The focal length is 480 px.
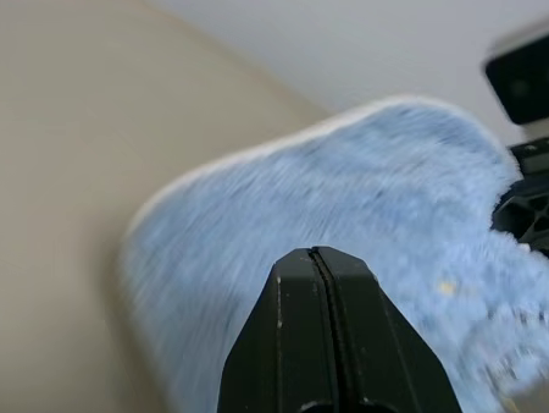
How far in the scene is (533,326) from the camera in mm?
130

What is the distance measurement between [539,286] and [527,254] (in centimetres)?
1.0

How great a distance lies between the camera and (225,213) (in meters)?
0.13

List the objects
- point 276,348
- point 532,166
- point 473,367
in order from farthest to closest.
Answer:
point 532,166, point 473,367, point 276,348

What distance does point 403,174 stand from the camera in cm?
14.8

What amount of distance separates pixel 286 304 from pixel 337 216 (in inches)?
2.76

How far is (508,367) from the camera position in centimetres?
12.5

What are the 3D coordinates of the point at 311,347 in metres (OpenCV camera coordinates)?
(0.005, 0.019, 0.064)

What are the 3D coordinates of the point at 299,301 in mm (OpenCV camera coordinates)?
(4, 14, 71)

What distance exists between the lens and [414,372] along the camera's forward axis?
2.51 inches

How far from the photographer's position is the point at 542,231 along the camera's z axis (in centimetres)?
19.1

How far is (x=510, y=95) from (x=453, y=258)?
0.399 feet

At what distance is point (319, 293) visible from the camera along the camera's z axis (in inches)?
2.90

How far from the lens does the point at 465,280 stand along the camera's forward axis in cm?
13.5

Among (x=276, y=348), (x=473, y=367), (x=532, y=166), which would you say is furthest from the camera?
(x=532, y=166)

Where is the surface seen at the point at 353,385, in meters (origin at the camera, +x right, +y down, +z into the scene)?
(0.010, 0.023, 0.061)

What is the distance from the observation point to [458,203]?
0.476 feet

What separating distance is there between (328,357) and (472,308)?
8.4cm

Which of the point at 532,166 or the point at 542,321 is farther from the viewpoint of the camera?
the point at 532,166

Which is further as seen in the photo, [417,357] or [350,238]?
[350,238]

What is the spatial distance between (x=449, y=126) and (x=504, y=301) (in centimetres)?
5.4

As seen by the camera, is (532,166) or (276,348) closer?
(276,348)
